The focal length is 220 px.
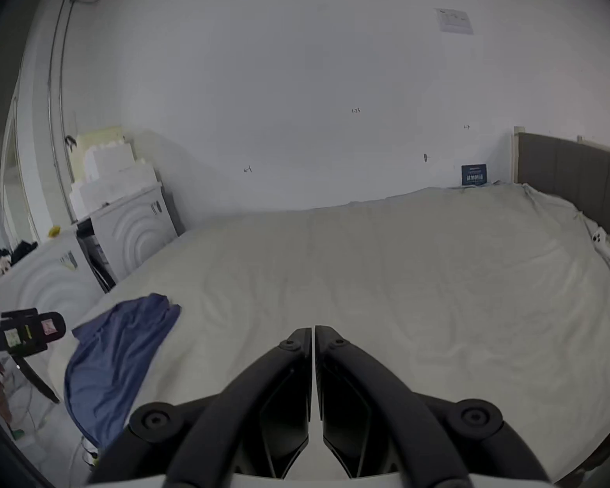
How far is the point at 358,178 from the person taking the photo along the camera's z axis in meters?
1.124

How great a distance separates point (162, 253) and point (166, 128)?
2.743 feet

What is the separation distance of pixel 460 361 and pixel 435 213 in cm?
63.1

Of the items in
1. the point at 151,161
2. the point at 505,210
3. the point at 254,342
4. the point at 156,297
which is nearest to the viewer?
the point at 254,342

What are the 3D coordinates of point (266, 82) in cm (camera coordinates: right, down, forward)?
(-21.5, -84.5, 95.3)

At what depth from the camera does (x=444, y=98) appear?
0.831 m

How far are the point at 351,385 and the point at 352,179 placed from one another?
1159 millimetres

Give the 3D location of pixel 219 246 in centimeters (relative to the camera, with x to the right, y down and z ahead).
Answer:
(-36.6, 1.3, 91.1)

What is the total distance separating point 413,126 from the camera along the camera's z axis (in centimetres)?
94.5

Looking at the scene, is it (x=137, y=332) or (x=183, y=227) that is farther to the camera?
(x=183, y=227)

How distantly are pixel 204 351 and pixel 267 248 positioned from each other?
0.447 m

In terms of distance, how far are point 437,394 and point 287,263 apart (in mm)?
529

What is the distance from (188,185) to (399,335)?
145.1 cm

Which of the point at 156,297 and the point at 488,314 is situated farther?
the point at 156,297

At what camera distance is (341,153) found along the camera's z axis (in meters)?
1.078

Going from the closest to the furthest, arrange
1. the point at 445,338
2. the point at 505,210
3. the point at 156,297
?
1. the point at 445,338
2. the point at 156,297
3. the point at 505,210

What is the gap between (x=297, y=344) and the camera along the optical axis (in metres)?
0.089

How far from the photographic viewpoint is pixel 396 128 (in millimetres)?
969

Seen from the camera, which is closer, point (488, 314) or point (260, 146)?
point (488, 314)

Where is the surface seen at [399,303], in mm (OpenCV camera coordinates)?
(199, 130, 436)

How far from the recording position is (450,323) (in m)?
0.351

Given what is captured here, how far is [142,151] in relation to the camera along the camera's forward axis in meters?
1.246

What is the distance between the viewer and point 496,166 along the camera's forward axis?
91.7 cm
